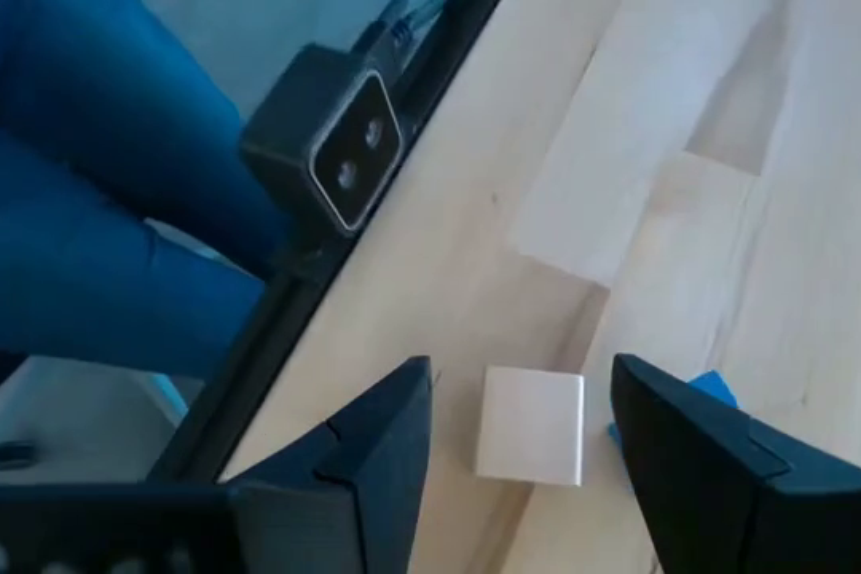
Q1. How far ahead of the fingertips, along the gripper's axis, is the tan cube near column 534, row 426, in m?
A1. roughly 0.026 meters

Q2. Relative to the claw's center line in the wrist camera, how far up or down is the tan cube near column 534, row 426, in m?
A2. down 0.031 meters

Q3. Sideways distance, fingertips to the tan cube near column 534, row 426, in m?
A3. right 0.006 meters

